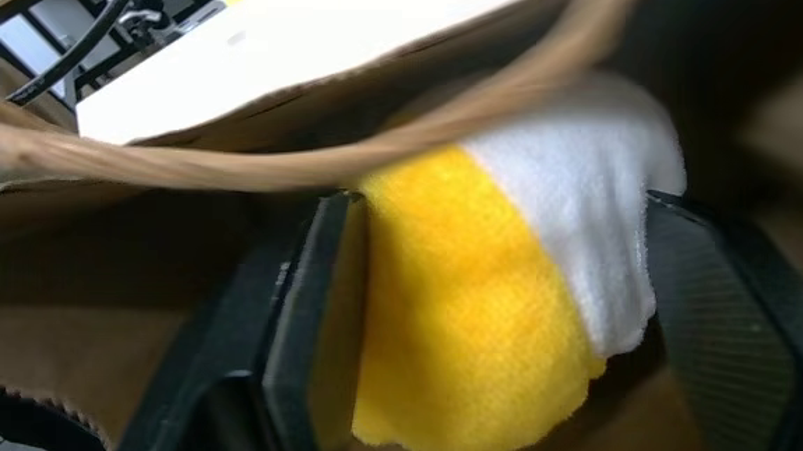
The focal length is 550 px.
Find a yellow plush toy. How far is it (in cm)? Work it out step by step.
Location: (510, 285)
Opposite edges: (515, 449), (524, 116)
Size in the image = √((524 - 515)² + (449 - 116)²) = 333 px
Physical size ≈ 5.5 cm
Depth = focal length · physical size / size in the image = 550 · 5.5 / 333 = 9.1 cm
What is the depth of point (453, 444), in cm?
9.1
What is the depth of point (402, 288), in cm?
8.8
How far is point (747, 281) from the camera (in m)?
0.068
